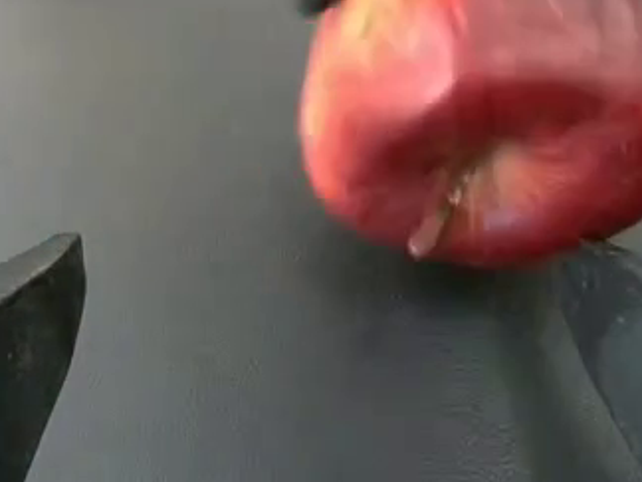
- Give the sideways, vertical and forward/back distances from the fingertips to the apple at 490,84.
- right: 0.020 m / up: 0.034 m / back: 0.013 m
